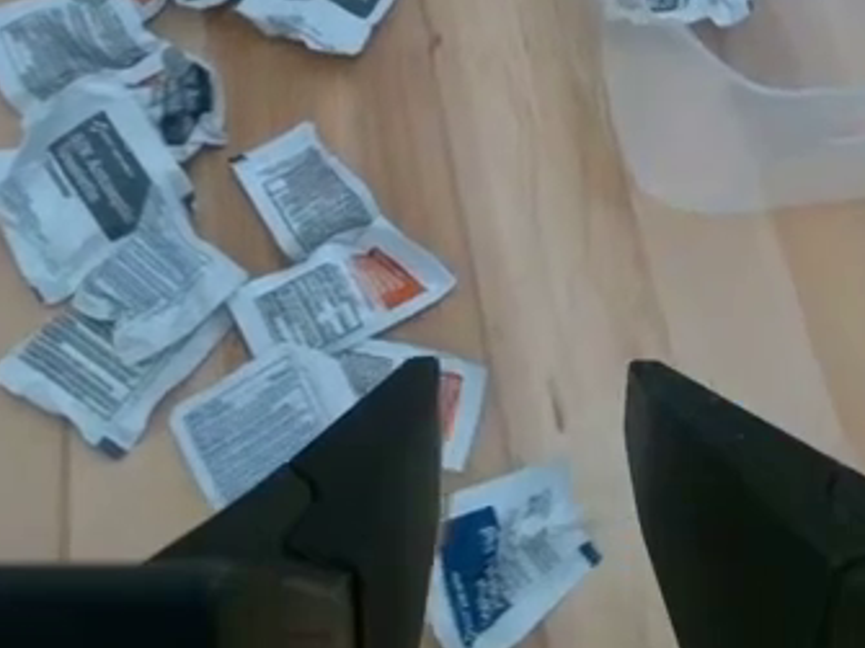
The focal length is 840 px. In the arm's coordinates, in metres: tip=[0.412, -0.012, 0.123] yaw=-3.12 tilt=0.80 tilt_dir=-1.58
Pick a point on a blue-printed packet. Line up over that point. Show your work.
Blue-printed packet: at (502, 540)
Spot straight below the gripper: (474, 516)
Offset right in the picture ≈ 0.008 m
Offset up in the picture ≈ -0.006 m
Picture right, in the arm's axes = (cos(yaw), sin(yaw)) = (cos(-3.12), sin(-3.12)) = (-1.000, -0.022)
Picture up, in the arm's axes = (-sin(yaw), cos(yaw)) = (0.022, -1.000)
Move = offset right × picture right + offset up × picture up = 0.008 × (-1.000, -0.022) + (-0.006) × (0.022, -1.000) = (-0.008, 0.006) m
Target = tip + move = (0.412, -0.012) + (-0.008, 0.006) = (0.404, -0.006) m
Length of the move = √((-0.008)² + 0.006²) = 0.010 m
Lined up already (within 0.02 m)? 0.010 < 0.02, so yes
